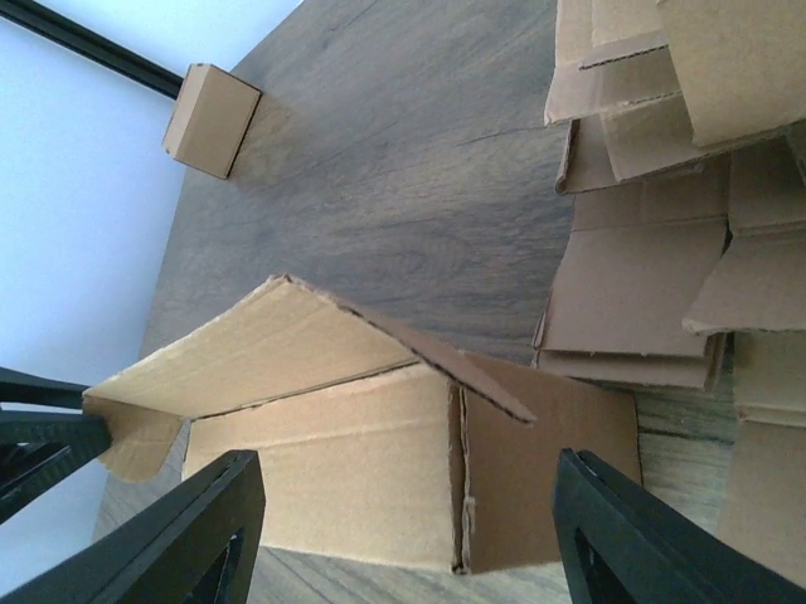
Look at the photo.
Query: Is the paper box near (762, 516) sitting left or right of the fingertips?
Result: right
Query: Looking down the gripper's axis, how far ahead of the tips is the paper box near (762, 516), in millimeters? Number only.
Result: 20
